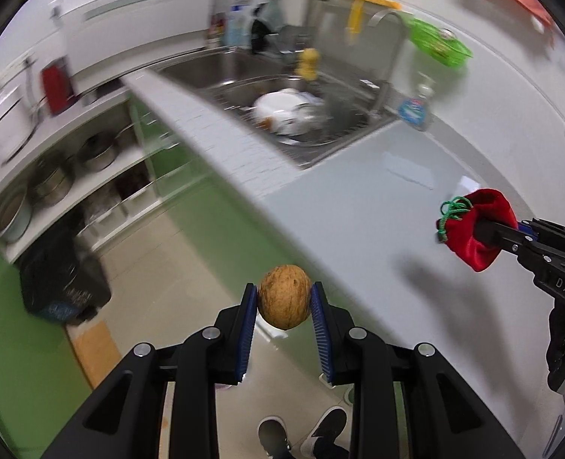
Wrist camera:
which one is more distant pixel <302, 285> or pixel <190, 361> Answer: pixel <302, 285>
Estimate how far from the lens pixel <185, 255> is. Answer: 44 inches
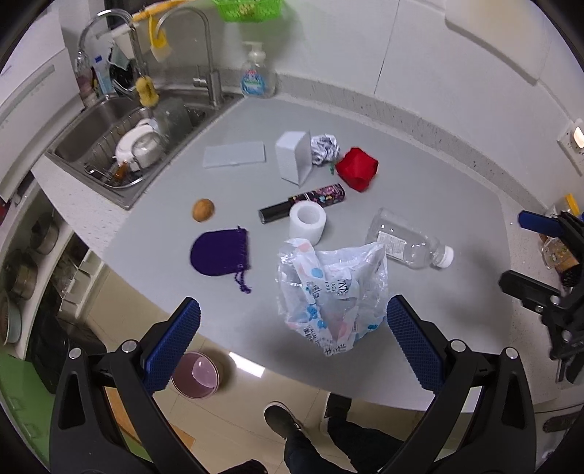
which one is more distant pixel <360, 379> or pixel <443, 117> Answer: pixel <443, 117>
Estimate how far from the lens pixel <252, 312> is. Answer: 10 inches
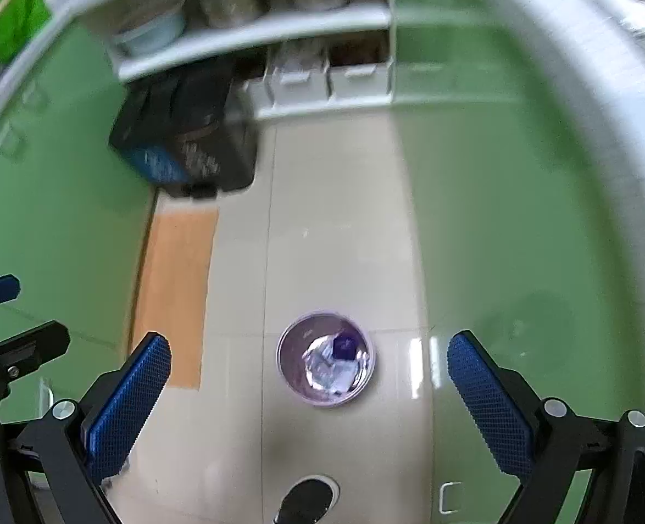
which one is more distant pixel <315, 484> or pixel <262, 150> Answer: pixel <262, 150>
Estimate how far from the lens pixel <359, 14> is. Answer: 32 inches
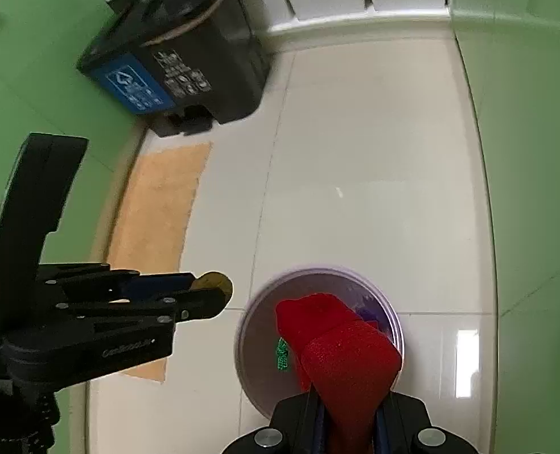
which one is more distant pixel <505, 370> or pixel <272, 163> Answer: pixel <272, 163>
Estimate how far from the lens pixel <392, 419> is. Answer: 3 inches
